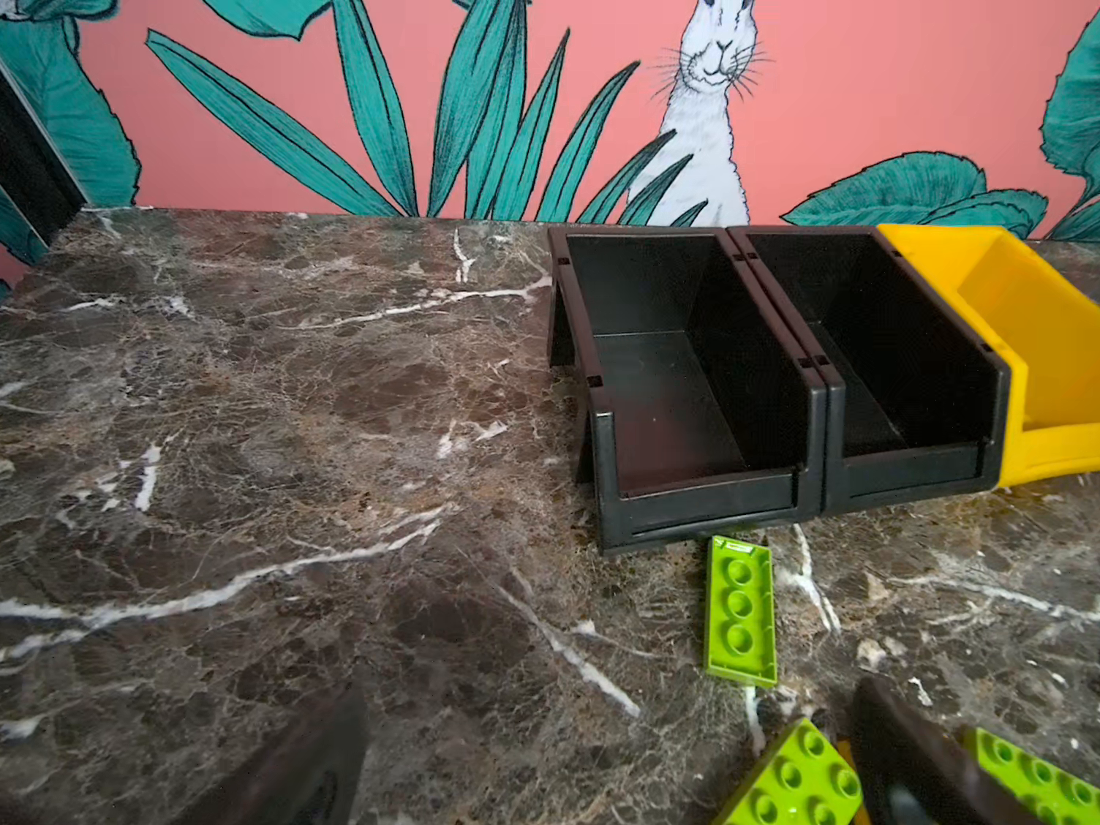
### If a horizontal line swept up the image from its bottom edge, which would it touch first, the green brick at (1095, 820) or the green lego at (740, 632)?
the green brick

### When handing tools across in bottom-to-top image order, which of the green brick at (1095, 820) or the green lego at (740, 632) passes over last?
the green lego

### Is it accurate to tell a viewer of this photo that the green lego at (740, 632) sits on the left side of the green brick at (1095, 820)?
yes

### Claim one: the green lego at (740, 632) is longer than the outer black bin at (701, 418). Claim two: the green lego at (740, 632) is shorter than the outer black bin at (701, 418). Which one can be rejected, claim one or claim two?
claim one

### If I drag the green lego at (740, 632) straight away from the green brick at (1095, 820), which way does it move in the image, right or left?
left

